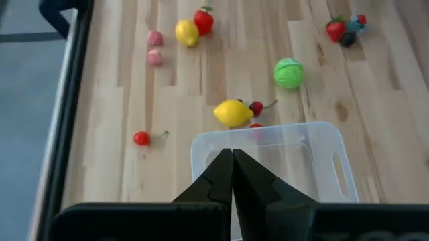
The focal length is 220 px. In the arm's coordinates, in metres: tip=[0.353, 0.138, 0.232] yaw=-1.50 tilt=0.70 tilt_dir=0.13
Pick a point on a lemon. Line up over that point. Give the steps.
Lemon: pixel (232, 113)
Spot straight below the gripper: (232, 187)
Offset right in the image ≈ 0.004 m
Offset up in the image ≈ 0.108 m
Image right, in the arm's axes = (cos(yaw), sin(yaw)) = (cos(-1.50), sin(-1.50)) = (0.071, -0.997)
Image up, in the arm's axes = (-sin(yaw), cos(yaw)) = (0.997, 0.071)
Move = offset right × image right + offset up × image up = 0.004 × (0.071, -0.997) + 0.108 × (0.997, 0.071) = (0.108, 0.004) m
Goal = tip + move = (0.353, 0.138) + (0.108, 0.004) = (0.461, 0.142) m
Length of the move = √(0.108² + 0.004²) = 0.108 m
Lined up before the move (within 0.02 m)? 0.108 ≥ 0.02, so no
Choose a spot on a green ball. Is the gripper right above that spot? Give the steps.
Green ball: pixel (288, 72)
Spot straight below the gripper: (232, 187)
Offset right in the image ≈ 0.097 m
Offset up in the image ≈ 0.178 m
Image right, in the arm's axes = (cos(yaw), sin(yaw)) = (cos(-1.50), sin(-1.50)) = (0.071, -0.997)
Image up, in the arm's axes = (-sin(yaw), cos(yaw)) = (0.997, 0.071)
Move = offset right × image right + offset up × image up = 0.097 × (0.071, -0.997) + 0.178 × (0.997, 0.071) = (0.184, -0.084) m
Goal = tip + move = (0.353, 0.138) + (0.184, -0.084) = (0.537, 0.054) m
Length of the move = √(0.184² + (-0.084)²) = 0.202 m
Lined up (within 0.02 m)? 0.202 ≥ 0.02, so no
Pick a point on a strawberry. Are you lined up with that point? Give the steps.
Strawberry: pixel (202, 21)
Spot straight below the gripper: (232, 187)
Offset right in the image ≈ -0.047 m
Offset up in the image ≈ 0.297 m
Image right, in the arm's axes = (cos(yaw), sin(yaw)) = (cos(-1.50), sin(-1.50)) = (0.071, -0.997)
Image up, in the arm's axes = (-sin(yaw), cos(yaw)) = (0.997, 0.071)
Move = offset right × image right + offset up × image up = -0.047 × (0.071, -0.997) + 0.297 × (0.997, 0.071) = (0.293, 0.068) m
Goal = tip + move = (0.353, 0.138) + (0.293, 0.068) = (0.646, 0.206) m
Length of the move = √(0.293² + 0.068²) = 0.301 m
Lined up (within 0.02 m)? 0.301 ≥ 0.02, so no
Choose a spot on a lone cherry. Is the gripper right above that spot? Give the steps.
Lone cherry: pixel (141, 138)
Spot straight below the gripper: (232, 187)
Offset right in the image ≈ -0.144 m
Offset up in the image ≈ 0.076 m
Image right, in the arm's axes = (cos(yaw), sin(yaw)) = (cos(-1.50), sin(-1.50)) = (0.071, -0.997)
Image up, in the arm's axes = (-sin(yaw), cos(yaw)) = (0.997, 0.071)
Move = offset right × image right + offset up × image up = -0.144 × (0.071, -0.997) + 0.076 × (0.997, 0.071) = (0.066, 0.149) m
Goal = tip + move = (0.353, 0.138) + (0.066, 0.149) = (0.419, 0.287) m
Length of the move = √(0.066² + 0.149²) = 0.163 m
Lined up (within 0.02 m)? 0.163 ≥ 0.02, so no
